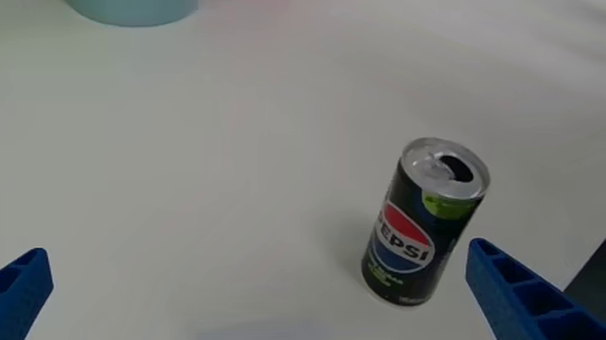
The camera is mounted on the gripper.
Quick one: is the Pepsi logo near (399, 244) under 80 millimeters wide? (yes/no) yes
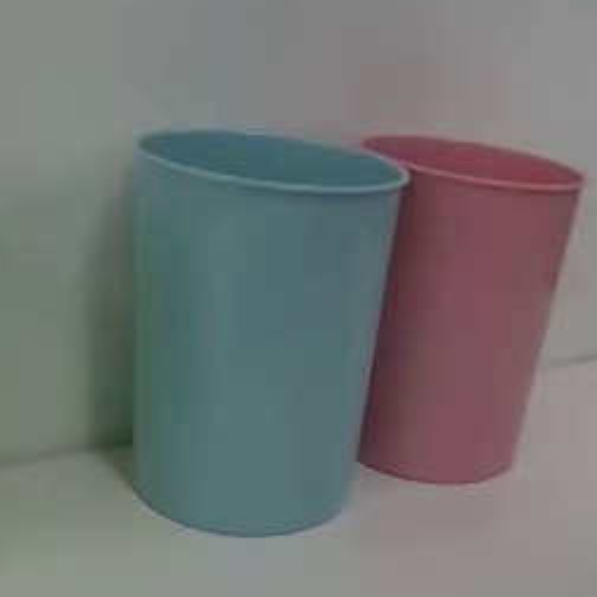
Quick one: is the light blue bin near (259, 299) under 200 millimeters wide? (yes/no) yes
